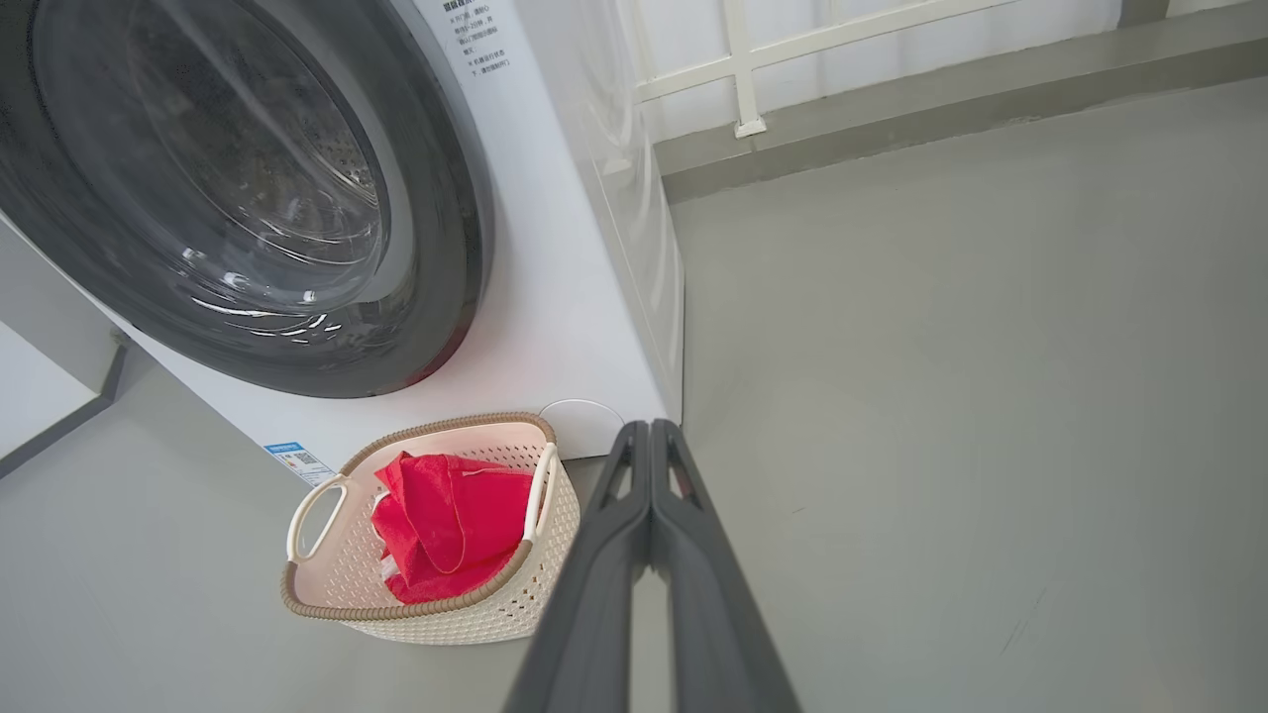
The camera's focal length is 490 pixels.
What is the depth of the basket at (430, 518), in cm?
57.5
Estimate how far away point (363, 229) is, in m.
0.484
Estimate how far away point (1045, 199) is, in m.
0.812
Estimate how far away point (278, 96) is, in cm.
39.7
